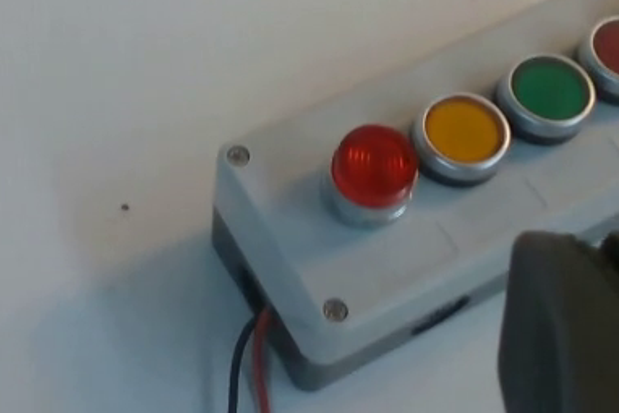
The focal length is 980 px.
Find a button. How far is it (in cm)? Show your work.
Location: (461, 133)
Edges: (412, 140), (509, 140)
Size in pixels = 509 - 412 = 97 px
True size ≈ 2.8 cm
Depth = focal length × true size / size in pixels = 980 × 2.8 / 97 = 28.3 cm
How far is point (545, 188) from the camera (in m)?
0.29
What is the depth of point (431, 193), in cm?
29.5
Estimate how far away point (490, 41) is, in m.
0.32
